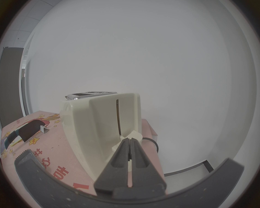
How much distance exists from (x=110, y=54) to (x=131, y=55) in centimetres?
10.3

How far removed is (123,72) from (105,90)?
0.400 ft

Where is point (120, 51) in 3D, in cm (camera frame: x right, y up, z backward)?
(-4.6, 24.9, -28.7)

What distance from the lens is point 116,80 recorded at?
1.056ft

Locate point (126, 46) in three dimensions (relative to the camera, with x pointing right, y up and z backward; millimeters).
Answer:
(-17, 275, -279)

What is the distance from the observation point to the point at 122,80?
1.055ft

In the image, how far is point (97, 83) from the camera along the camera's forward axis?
325 millimetres

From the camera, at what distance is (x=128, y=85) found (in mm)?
328

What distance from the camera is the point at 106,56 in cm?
29.3

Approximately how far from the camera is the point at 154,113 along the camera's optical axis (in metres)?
0.359

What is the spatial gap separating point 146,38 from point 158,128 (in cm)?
48.0

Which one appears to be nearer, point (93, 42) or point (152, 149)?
point (152, 149)

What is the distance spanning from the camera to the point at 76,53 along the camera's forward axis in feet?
0.952

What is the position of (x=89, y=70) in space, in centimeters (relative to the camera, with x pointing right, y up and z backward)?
(-20.5, 16.8, -31.0)

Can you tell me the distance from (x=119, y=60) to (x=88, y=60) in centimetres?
16.9

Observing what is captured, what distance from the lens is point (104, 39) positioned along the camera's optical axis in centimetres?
27.0

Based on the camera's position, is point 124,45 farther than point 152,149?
Yes

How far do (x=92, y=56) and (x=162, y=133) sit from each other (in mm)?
572

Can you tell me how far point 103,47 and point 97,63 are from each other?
3.39 inches

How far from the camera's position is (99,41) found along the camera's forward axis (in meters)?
0.272

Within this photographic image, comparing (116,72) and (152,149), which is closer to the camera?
(152,149)
